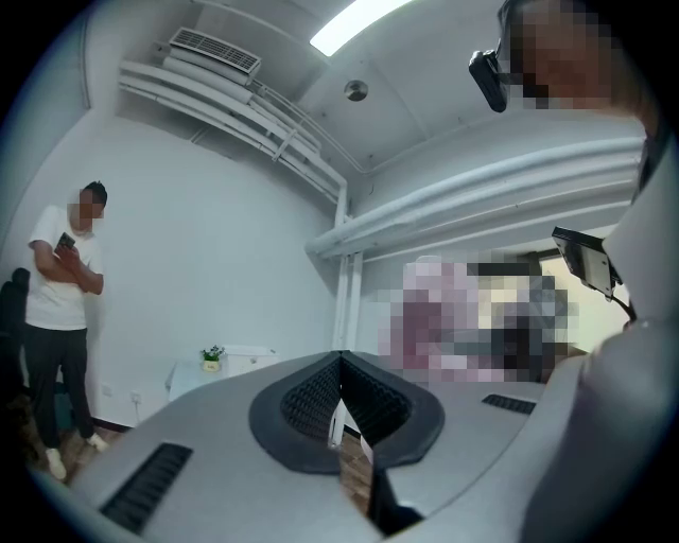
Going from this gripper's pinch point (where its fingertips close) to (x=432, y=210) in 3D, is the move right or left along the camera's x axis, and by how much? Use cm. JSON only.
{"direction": "right", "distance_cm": 62.0}

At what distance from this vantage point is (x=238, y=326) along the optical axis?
113.5cm

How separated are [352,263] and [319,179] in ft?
3.22

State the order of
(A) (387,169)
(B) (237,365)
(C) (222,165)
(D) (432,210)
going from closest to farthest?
(B) (237,365) < (D) (432,210) < (C) (222,165) < (A) (387,169)

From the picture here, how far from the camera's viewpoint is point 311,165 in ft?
4.98

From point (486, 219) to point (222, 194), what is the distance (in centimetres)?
219.2

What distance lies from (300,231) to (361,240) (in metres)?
0.71

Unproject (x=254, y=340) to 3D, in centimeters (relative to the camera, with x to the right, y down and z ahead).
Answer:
(-73.3, 57.9, 120.6)

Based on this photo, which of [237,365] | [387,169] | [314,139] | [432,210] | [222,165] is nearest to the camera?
[237,365]

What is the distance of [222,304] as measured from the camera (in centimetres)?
107.5

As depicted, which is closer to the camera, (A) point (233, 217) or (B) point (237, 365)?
(B) point (237, 365)

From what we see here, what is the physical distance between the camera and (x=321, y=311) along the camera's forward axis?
177.6 centimetres

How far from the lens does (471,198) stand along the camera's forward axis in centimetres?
79.3

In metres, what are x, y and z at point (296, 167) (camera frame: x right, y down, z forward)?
(-0.443, -1.071, 1.416)

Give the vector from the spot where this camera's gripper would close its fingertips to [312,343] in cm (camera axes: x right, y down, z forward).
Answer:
(-30.8, 69.8, 150.8)

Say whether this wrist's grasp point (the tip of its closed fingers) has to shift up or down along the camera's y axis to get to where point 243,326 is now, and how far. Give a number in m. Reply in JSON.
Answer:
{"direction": "down", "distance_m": 0.385}

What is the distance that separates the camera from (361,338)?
1.43 metres

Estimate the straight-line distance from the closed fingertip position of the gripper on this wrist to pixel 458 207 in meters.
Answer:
1.18

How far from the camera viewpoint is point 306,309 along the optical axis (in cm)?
163.2

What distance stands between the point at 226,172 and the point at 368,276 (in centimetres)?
172.4

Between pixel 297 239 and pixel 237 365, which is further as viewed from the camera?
pixel 297 239

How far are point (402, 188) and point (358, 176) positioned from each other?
2.389ft

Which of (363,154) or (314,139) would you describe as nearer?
(314,139)

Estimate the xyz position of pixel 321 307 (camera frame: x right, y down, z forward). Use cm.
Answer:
(-21.0, 38.7, 178.4)

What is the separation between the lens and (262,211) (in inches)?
55.65

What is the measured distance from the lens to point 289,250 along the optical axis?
1582 millimetres

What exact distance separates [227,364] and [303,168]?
1774mm
